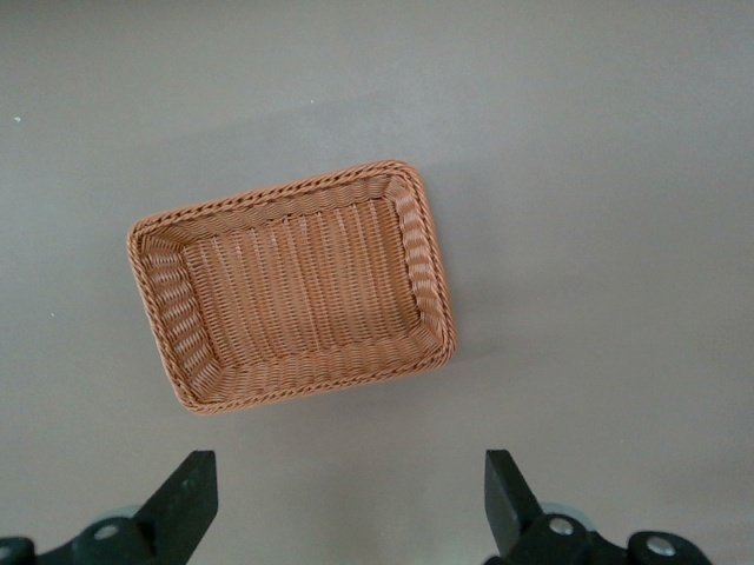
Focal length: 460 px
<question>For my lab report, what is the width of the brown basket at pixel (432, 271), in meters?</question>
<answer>0.242 meters, roughly.</answer>
